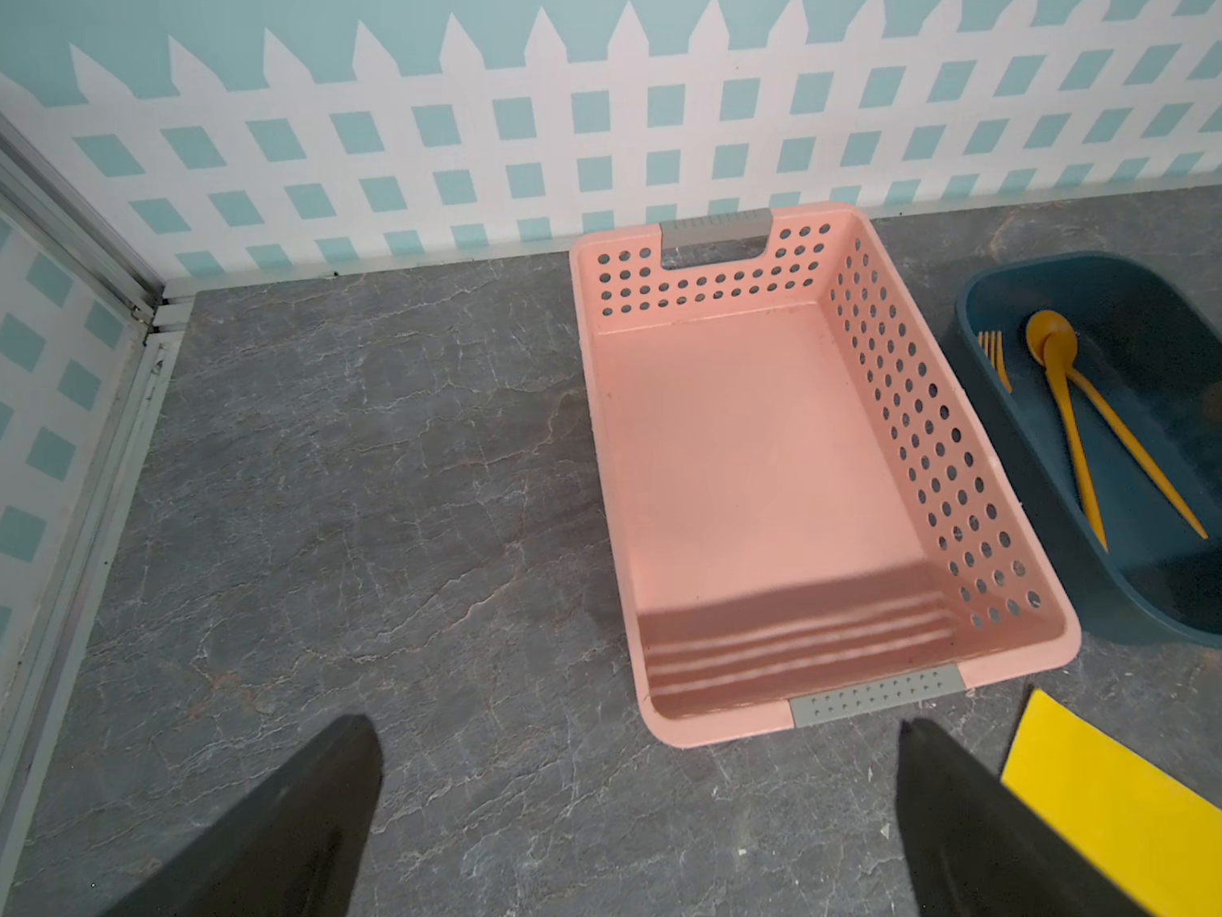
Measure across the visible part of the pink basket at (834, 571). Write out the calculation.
Real size: about 29.6 cm
Opposite edges: (772, 213), (867, 710)
Size in pixels = sqrt((867 - 772)^2 + (710 - 213)^2) = 506 px
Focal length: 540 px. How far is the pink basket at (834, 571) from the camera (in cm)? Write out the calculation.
Depth = focal length * real size / size in pixels = 540 * 29.6 / 506 = 31.6 cm
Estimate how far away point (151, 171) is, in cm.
41.6
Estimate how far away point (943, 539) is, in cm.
33.6
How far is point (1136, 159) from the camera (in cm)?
54.2
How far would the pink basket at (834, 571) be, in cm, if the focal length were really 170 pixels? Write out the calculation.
Depth = focal length * real size / size in pixels = 170 * 29.6 / 506 = 9.9 cm
